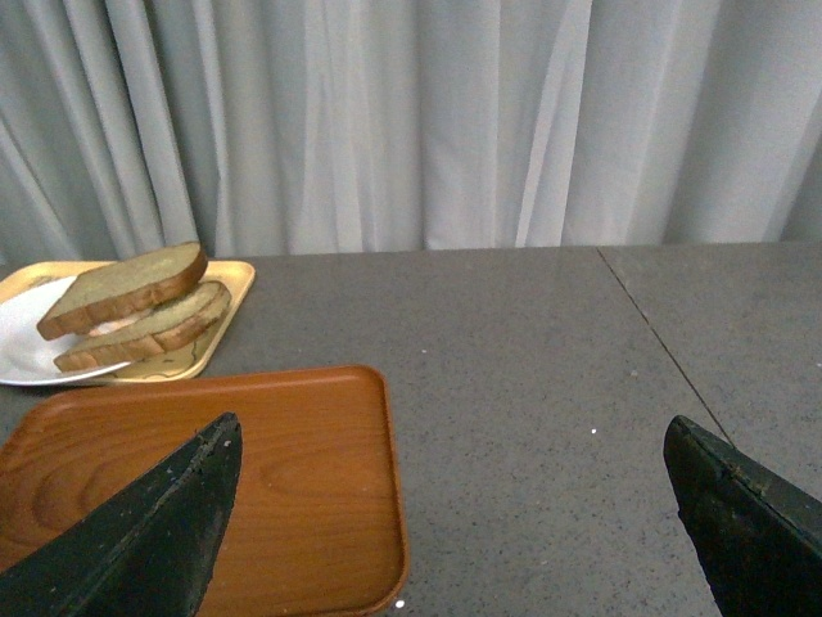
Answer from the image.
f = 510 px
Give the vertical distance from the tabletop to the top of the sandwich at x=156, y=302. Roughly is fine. 9 centimeters
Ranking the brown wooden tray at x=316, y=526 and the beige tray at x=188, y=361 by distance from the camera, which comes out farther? the beige tray
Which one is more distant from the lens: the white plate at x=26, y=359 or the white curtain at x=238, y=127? the white curtain
